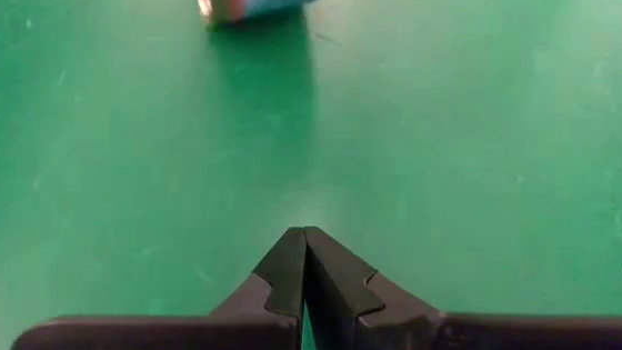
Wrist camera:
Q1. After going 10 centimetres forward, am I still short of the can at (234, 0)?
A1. no

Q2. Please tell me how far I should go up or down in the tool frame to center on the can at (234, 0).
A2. up by 7.3 centimetres

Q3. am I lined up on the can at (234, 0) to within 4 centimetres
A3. no

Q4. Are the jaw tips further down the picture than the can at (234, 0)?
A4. yes

